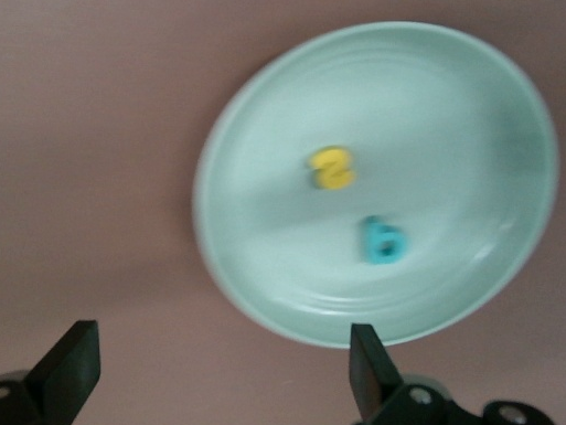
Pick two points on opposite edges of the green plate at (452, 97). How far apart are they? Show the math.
Physical span ≈ 19.9 cm
Edge pixels: (194, 185), (556, 185)
Span in the image = 556 - 194 = 362 px
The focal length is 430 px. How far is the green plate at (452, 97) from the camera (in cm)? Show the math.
Distance from the camera = focal length * physical span / span in the image = 430 * 19.9 / 362 = 23.6 cm
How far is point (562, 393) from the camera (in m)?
0.328
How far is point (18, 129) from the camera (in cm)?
24.5
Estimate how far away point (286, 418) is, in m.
0.335
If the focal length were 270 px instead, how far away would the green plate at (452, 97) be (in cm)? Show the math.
Distance from the camera = focal length * physical span / span in the image = 270 * 19.9 / 362 = 14.8 cm
